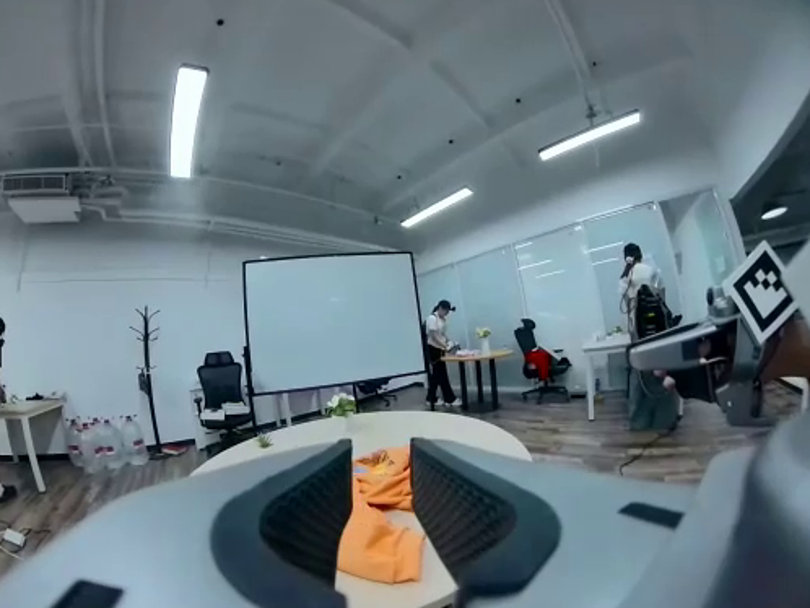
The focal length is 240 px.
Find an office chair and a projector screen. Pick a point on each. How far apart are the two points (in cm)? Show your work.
Office chair: at (225, 390), depth ≈ 255.3 cm
Projector screen: at (330, 322), depth ≈ 160.9 cm
Gap across the image ≈ 167.2 cm
Depth gap = 255.3 - 160.9 = 94.4 cm
Straight-line distance = sqrt(gap across the image^2 + depth gap^2) = sqrt(167.2^2 + 94.4^2) = 192.0 cm
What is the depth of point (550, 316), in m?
3.173
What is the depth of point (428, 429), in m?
0.847
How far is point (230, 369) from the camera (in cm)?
266.7
